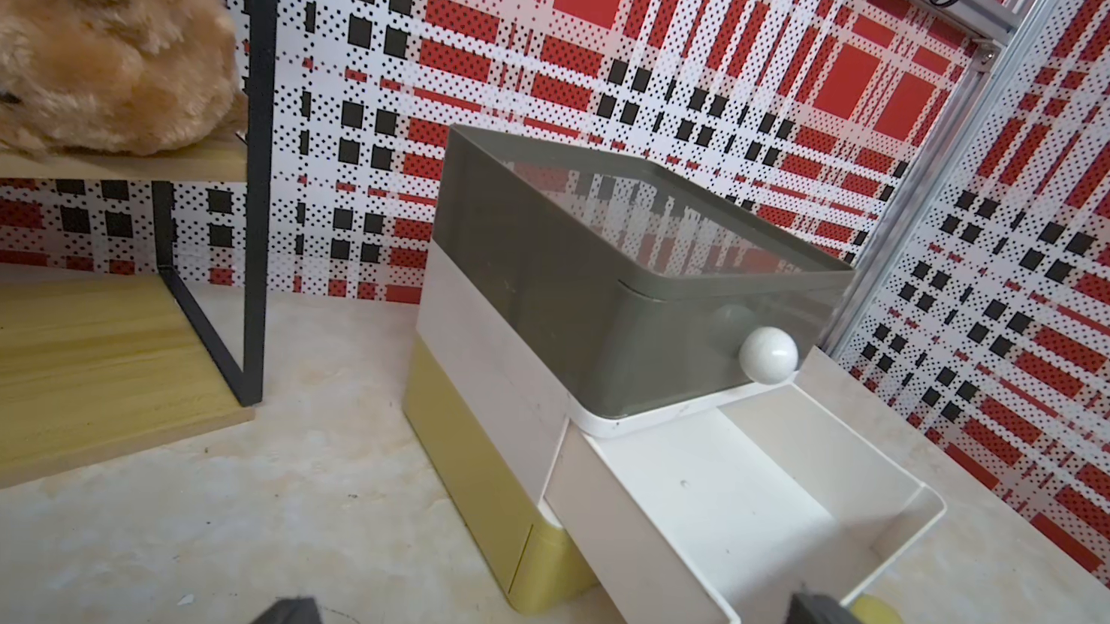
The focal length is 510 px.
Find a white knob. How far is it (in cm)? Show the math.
Location: (770, 349)
Opposite edges: (748, 335), (789, 376)
Apparent size = √((789 - 748)² + (376 - 335)²) = 58 px
Real size ≈ 2.9 cm
Depth = focal length × real size / apparent size = 510 × 2.9 / 58 = 25.5 cm
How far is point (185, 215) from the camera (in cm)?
48.1
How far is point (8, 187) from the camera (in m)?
0.419
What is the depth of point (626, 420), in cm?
24.4
